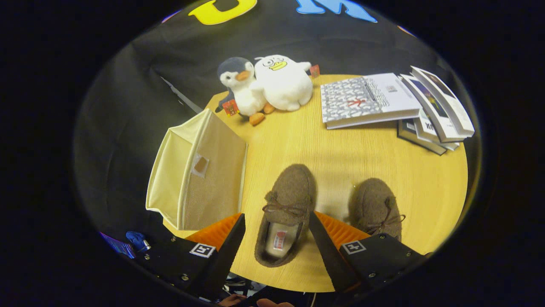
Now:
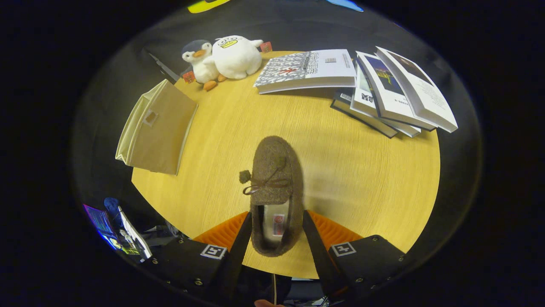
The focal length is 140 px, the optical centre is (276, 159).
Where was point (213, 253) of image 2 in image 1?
on the gripper
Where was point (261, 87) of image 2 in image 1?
[332, 122]
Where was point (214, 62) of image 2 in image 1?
[264, 88]
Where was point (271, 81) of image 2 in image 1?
[344, 115]
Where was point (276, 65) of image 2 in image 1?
[336, 94]
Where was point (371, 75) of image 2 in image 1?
[427, 103]
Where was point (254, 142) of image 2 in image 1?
[343, 185]
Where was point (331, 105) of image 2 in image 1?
[397, 136]
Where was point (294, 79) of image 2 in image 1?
[371, 114]
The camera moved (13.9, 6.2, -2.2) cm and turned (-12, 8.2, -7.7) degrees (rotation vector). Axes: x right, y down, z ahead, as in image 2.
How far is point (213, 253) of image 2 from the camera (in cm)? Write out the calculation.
Match in image 1: it moves with the camera, so can't triangulate
Depth by eye ≈ 6.0 cm
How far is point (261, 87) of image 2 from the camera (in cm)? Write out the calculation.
Match in image 1: (332, 122)
Lens distortion: too large to triangulate
Depth by eye ≈ 29.4 cm
